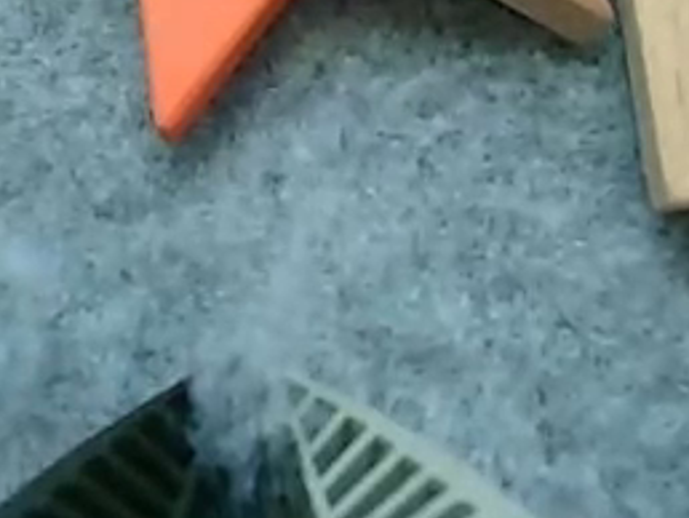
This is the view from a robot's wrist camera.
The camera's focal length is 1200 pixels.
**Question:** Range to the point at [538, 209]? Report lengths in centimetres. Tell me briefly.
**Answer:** Somewhere near 13.2cm.

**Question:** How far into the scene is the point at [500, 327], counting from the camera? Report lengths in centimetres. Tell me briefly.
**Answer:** Estimated at 13.2cm.

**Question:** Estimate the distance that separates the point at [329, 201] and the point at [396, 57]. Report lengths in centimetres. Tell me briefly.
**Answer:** Approximately 1.8cm.

